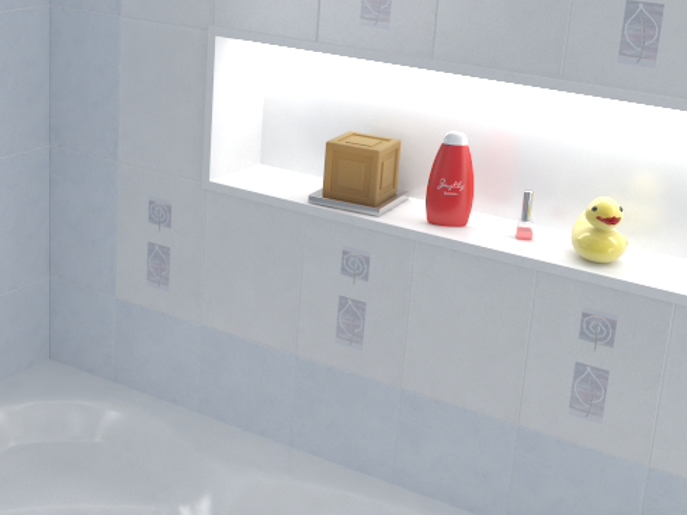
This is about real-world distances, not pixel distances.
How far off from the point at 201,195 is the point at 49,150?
1.48ft

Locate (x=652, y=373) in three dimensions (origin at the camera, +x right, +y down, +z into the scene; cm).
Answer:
(55, 21, 229)

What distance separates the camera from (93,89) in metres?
2.79

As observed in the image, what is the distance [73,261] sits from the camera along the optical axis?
2.96 metres

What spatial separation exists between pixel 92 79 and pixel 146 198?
301 mm

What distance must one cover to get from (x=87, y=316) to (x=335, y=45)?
98cm

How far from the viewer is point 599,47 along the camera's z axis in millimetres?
2187

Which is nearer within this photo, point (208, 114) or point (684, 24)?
point (684, 24)

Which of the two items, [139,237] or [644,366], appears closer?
[644,366]

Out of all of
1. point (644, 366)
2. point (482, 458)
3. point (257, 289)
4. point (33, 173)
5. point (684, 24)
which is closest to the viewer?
point (684, 24)

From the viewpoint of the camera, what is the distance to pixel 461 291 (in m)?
2.44

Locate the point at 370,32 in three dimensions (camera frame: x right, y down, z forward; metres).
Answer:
(0.05, -0.43, 2.40)

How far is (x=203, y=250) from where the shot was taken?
9.00ft

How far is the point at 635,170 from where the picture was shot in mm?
2412

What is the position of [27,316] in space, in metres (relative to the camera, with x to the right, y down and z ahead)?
(-0.77, 0.14, 2.97)

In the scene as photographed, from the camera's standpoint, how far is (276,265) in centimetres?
265

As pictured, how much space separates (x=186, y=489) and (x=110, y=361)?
0.46 m

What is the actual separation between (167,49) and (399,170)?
0.56 metres

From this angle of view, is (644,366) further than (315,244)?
No

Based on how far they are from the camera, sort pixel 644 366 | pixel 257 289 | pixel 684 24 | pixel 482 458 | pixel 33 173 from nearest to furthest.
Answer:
pixel 684 24
pixel 644 366
pixel 482 458
pixel 257 289
pixel 33 173

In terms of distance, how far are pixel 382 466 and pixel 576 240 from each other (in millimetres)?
659

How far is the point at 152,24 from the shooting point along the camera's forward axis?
266 cm

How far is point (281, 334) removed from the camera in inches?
106
